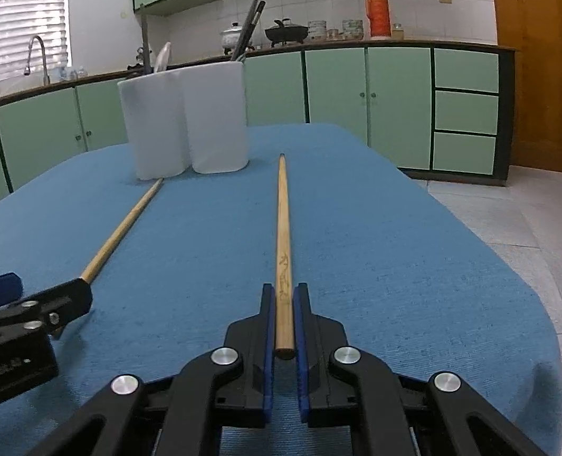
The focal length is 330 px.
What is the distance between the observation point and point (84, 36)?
68.59 inches

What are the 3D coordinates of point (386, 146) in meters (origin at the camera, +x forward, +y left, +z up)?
(1.748, -0.602, 0.463)

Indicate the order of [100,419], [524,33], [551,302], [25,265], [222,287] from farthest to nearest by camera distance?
[524,33] > [551,302] > [25,265] > [222,287] > [100,419]

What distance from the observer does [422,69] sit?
1.460m

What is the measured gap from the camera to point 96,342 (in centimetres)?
13.0

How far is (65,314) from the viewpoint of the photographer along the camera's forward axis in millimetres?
121

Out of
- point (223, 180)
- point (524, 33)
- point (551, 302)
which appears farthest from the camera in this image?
point (524, 33)

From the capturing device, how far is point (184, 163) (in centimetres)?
37.5

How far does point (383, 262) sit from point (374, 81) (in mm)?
1705

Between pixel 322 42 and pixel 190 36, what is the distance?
1496mm

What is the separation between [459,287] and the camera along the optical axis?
5.85 inches

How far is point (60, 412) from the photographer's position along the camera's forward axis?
9.2 centimetres

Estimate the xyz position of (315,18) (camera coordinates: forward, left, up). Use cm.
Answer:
(202.0, -25.7, 154.1)

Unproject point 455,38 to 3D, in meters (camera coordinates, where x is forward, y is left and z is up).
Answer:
(1.697, -1.197, 1.274)

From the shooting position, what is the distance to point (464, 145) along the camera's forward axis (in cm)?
155.0

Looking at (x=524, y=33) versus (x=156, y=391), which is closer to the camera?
(x=156, y=391)

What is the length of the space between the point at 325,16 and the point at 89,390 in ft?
8.232

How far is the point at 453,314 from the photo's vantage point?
0.132 metres

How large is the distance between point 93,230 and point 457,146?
1803mm

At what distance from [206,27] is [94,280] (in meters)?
2.884

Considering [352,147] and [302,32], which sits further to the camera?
[302,32]

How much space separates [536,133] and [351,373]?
257.5 centimetres

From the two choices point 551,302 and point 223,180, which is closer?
point 223,180
